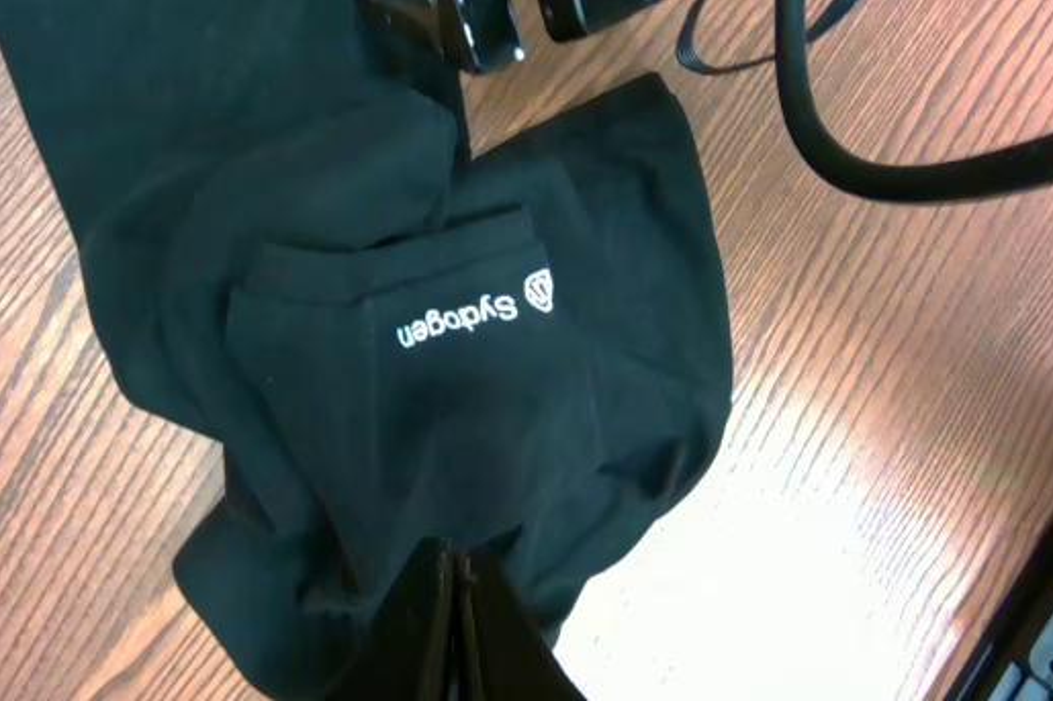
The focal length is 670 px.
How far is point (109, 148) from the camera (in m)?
0.297
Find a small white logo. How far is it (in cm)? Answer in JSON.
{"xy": [540, 291], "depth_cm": 30.2}
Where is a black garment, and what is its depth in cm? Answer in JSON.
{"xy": [289, 213], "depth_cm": 28.2}
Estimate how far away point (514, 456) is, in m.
0.295
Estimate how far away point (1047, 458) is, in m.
0.364
